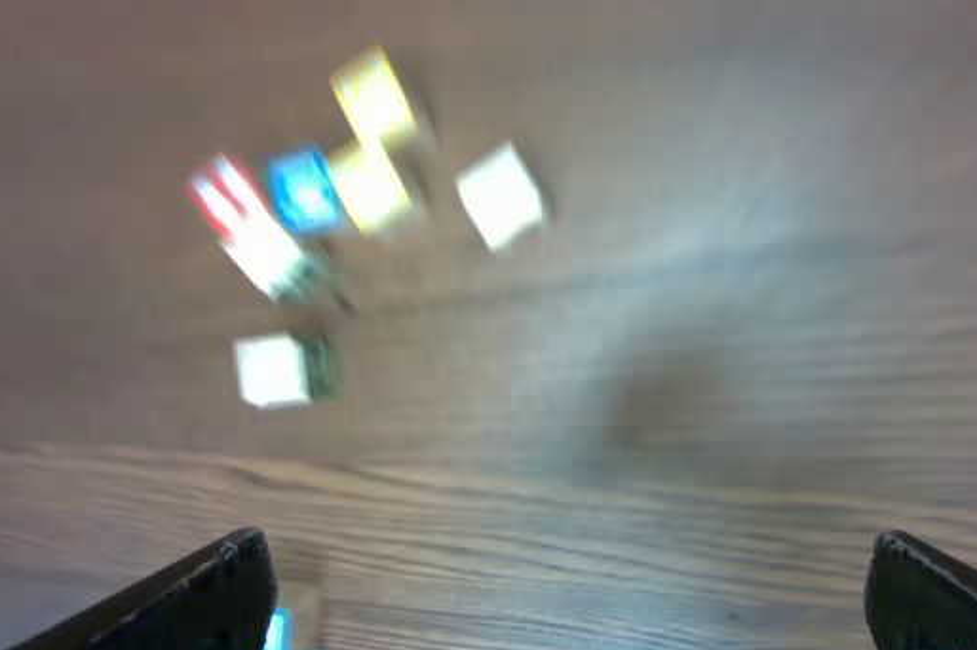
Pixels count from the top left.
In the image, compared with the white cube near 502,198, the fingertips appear lower.
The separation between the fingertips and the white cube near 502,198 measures 20.8 cm.
